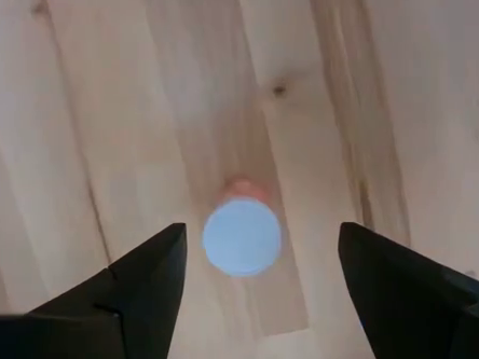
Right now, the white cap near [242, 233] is 1.5 centimeters from the gripper tips.
